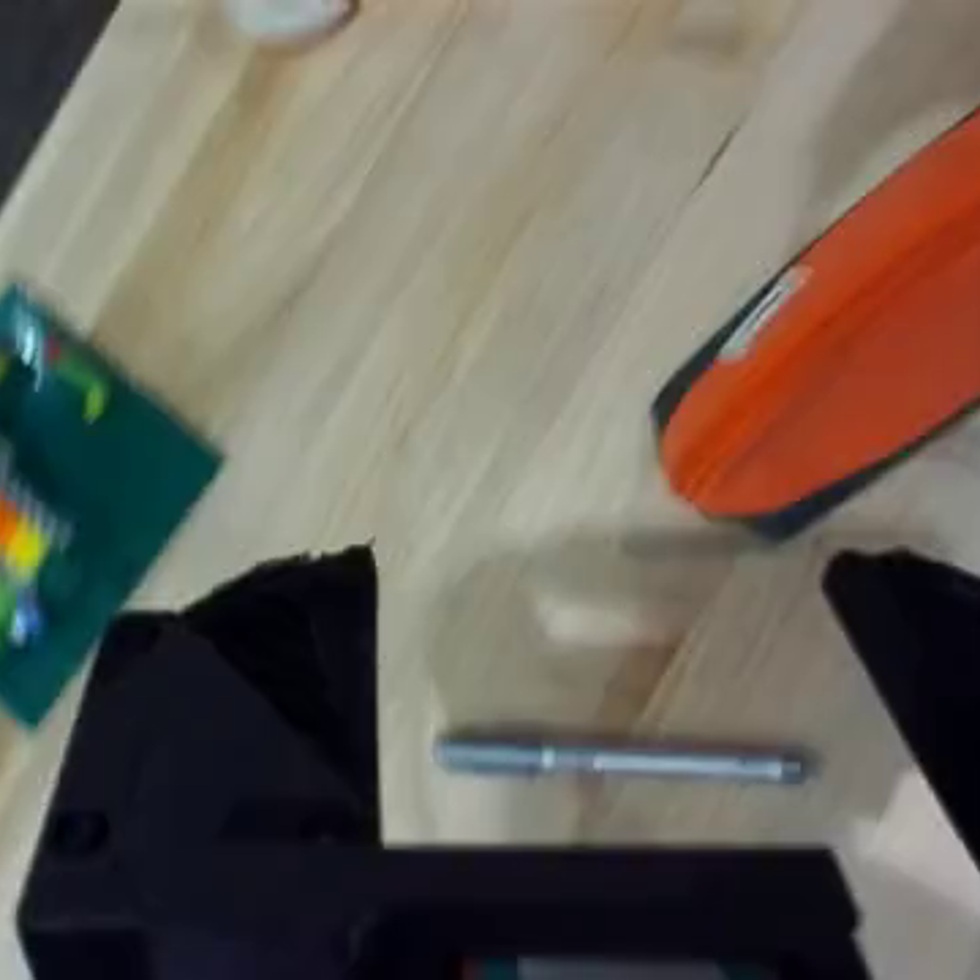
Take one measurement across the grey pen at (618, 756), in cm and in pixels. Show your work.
Actual size ≈ 14.2 cm
Endpoints: (434, 751), (806, 762)
Size in the image = sqrt((806 - 434)^2 + (762 - 751)^2) = 372 px
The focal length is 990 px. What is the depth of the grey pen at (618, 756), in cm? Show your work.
Distance = focal length * actual size / size in the image = 990 * 14.2 / 372 = 37.8 cm
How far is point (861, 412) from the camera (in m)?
0.332
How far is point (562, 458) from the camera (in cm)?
41.9
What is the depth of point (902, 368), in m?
0.320
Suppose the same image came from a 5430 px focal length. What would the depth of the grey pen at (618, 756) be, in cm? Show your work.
Distance = focal length * actual size / size in the image = 5430 * 14.2 / 372 = 207.3 cm
